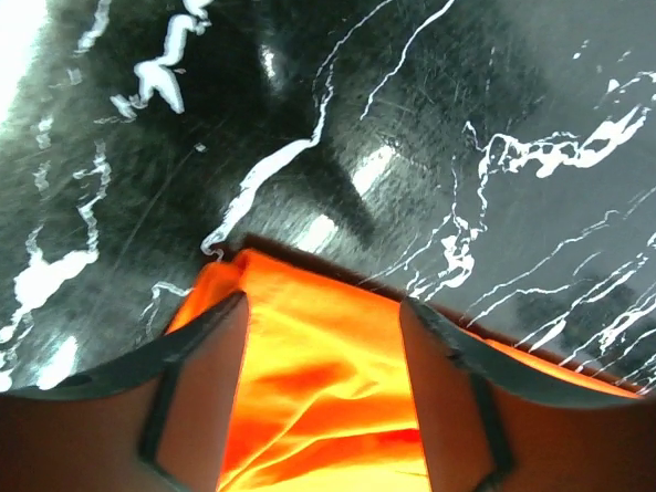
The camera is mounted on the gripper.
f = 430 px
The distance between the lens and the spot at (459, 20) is 0.11 m.
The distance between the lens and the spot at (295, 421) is 0.19 m.
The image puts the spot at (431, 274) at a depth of 0.18 m.
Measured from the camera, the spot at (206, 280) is 0.14 m away.
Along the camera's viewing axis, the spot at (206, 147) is 0.12 m out.
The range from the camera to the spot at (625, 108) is 0.15 m.
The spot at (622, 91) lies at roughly 0.14 m from the camera.
